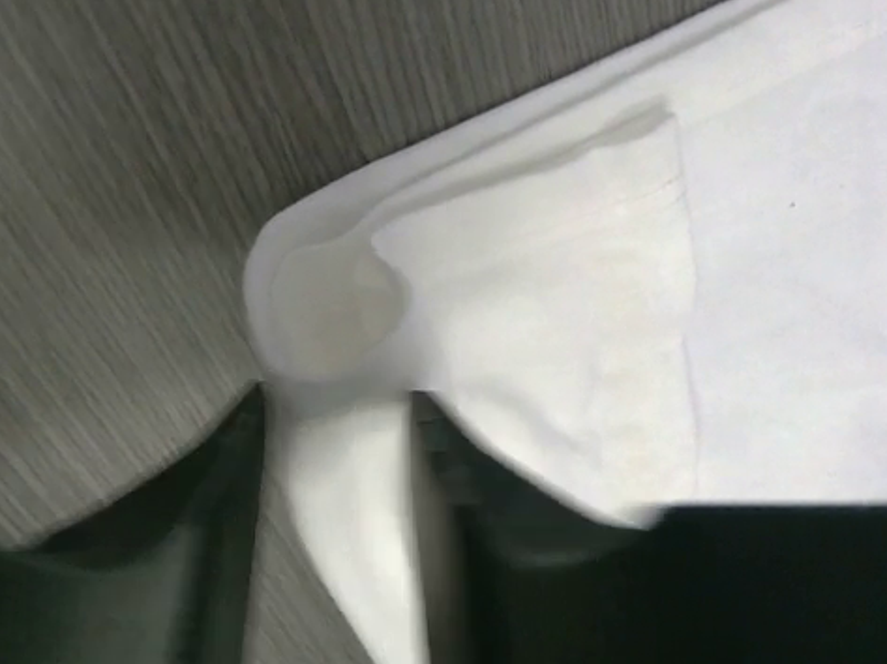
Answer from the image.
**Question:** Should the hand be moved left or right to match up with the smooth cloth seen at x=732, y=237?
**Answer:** right

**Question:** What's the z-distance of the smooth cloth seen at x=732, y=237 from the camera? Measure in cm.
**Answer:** 20.4

